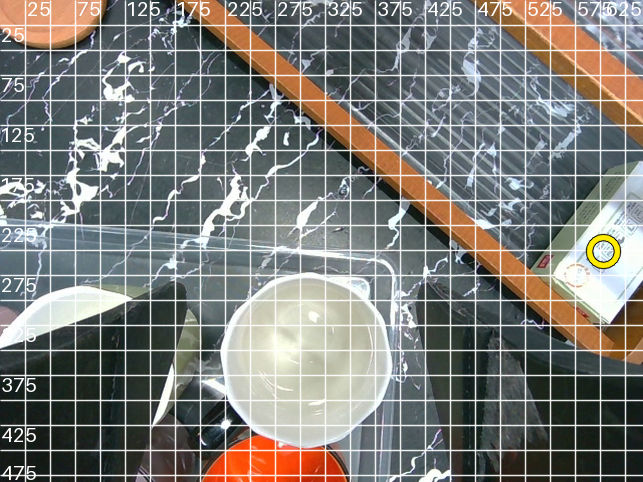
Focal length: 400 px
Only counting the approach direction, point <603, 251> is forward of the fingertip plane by 3.5 inches.
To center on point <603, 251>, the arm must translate right.
